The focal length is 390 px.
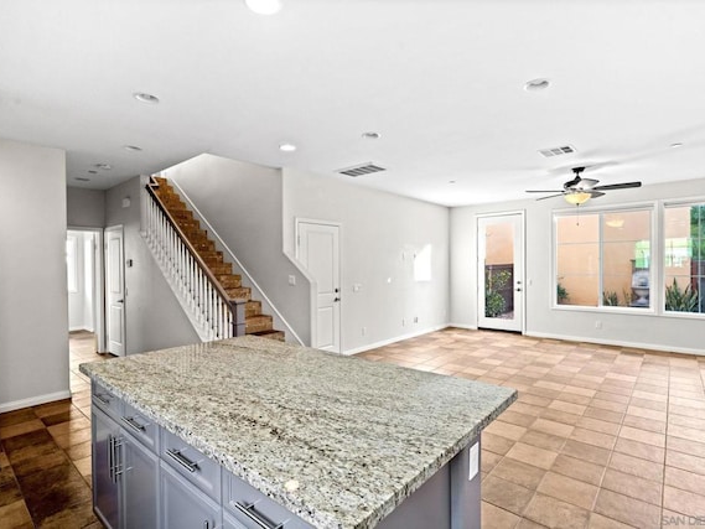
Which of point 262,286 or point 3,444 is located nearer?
point 3,444

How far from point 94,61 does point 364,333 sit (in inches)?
194

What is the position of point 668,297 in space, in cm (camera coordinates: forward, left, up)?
(622, -510, -54)

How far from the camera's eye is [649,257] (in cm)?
636

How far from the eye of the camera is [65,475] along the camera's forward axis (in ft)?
9.02

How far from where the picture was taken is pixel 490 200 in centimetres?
765

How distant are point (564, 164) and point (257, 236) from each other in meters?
4.18

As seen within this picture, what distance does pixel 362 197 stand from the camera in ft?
20.7

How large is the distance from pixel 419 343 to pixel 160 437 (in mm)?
5682

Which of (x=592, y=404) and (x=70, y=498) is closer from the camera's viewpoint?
(x=70, y=498)

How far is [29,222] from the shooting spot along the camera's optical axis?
13.5ft

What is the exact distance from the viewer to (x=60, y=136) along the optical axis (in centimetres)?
383

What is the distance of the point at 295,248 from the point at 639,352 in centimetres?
565

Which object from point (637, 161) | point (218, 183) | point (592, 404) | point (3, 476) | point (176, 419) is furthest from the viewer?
point (218, 183)

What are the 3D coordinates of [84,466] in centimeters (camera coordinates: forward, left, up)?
(287, 194, -147)

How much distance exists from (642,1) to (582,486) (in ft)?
9.18

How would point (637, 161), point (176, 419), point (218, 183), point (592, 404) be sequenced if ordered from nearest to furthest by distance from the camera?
point (176, 419) → point (592, 404) → point (637, 161) → point (218, 183)

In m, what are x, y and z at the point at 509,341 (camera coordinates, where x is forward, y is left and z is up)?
(7.04, -2.86, -1.39)

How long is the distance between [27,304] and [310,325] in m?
3.03

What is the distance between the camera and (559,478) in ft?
8.56

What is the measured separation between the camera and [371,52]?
7.63ft

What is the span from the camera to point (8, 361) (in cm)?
399

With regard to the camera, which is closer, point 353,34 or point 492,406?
point 492,406
